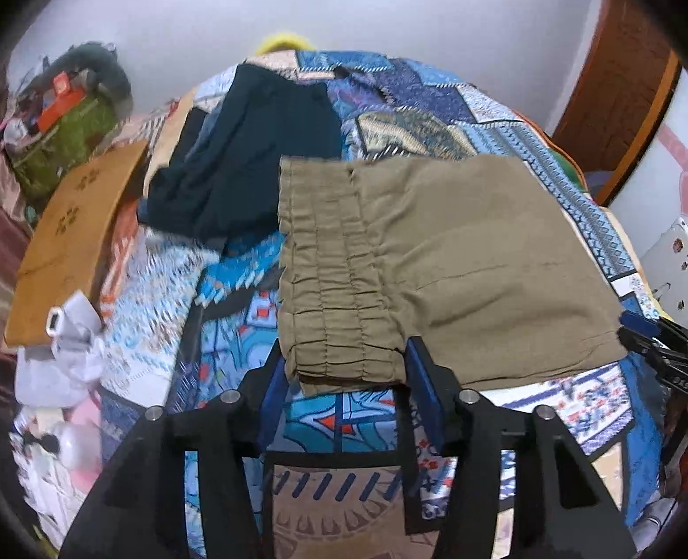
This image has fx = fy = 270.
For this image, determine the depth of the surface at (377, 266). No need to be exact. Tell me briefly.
14 centimetres.
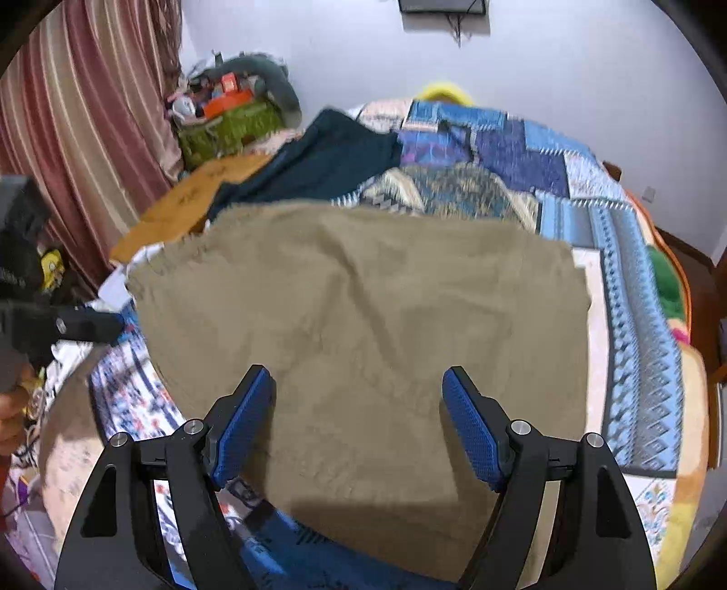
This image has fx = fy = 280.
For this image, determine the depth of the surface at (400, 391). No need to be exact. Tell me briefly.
13 centimetres.
